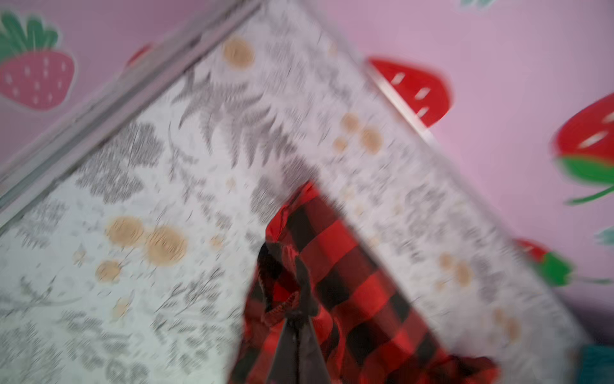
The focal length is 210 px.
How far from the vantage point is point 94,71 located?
222 millimetres

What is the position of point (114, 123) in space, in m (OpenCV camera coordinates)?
(-0.193, -0.075, 0.223)

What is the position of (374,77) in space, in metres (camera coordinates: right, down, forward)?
(0.110, -0.169, 0.317)

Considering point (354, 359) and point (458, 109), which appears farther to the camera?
point (458, 109)

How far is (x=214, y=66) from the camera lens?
255mm

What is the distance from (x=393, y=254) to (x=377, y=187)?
0.092 m

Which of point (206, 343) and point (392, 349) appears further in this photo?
point (392, 349)

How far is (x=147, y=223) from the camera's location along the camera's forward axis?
0.224 m

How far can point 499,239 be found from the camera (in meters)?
0.365

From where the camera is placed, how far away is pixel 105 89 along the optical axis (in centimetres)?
22.4

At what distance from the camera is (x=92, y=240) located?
0.210 meters

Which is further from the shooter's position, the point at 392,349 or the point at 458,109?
the point at 458,109

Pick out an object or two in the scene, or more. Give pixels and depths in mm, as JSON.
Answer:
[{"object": "shirt", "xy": [348, 266], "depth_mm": 260}]

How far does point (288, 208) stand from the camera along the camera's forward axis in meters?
0.263

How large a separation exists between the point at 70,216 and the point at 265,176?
0.191 meters

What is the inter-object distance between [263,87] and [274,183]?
114 millimetres

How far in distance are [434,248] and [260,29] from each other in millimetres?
377

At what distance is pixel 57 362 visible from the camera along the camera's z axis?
0.197 metres
